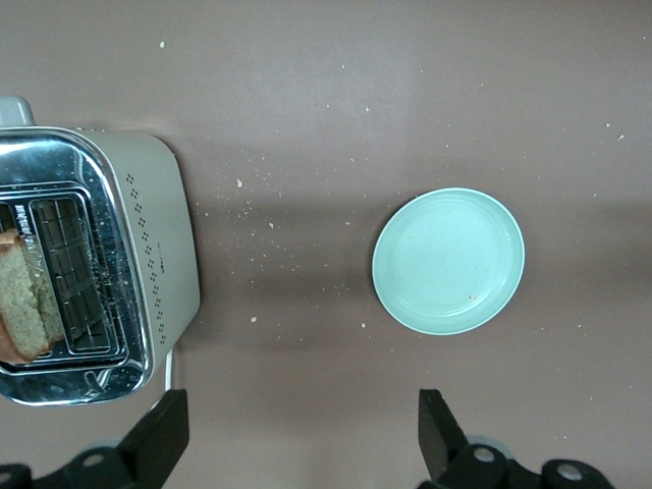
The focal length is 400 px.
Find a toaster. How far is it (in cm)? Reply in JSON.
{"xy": [94, 199], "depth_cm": 31.4}
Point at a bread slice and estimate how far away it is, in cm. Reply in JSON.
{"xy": [31, 320], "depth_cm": 32.4}
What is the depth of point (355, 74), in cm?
46.7
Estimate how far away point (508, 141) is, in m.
0.493
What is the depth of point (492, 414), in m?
0.598
